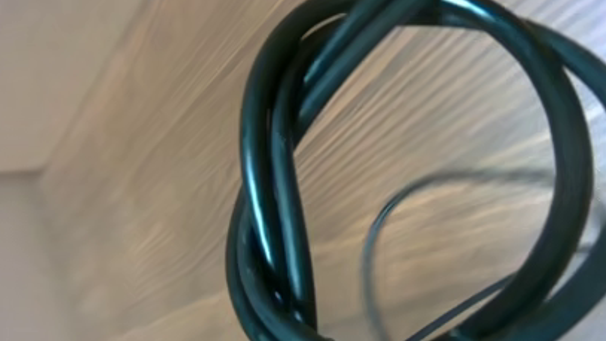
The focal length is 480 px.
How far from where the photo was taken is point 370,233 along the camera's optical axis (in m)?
0.405

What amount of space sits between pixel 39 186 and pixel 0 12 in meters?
0.538

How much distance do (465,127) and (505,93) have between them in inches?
1.40

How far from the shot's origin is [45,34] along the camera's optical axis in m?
0.625

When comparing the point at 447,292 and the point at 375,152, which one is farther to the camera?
the point at 375,152

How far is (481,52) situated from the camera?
322mm

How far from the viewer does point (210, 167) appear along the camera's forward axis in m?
0.560

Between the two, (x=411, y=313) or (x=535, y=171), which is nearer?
(x=535, y=171)

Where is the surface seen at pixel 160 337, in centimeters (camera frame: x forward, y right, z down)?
(70.4, -20.9, 24.5)

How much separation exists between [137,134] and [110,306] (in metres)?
0.329

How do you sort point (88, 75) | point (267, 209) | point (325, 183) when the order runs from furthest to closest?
1. point (88, 75)
2. point (325, 183)
3. point (267, 209)

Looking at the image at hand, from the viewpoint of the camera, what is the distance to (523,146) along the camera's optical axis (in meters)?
0.309

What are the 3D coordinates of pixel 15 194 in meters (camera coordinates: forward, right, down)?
(0.995, -0.590, 0.049)

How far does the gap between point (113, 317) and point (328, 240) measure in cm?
54.0

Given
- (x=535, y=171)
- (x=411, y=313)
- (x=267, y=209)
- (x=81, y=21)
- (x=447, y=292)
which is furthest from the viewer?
(x=81, y=21)

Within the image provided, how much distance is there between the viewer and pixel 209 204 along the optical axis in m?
0.572

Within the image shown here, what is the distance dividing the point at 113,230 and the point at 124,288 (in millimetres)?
94

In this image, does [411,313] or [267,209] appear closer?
[267,209]

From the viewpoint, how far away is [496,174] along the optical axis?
0.323m

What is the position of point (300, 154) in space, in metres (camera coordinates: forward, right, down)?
(0.453, -0.002, -0.015)

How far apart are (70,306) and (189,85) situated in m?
0.640

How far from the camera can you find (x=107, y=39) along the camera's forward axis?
0.676 meters

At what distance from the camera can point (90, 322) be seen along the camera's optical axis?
0.898 meters
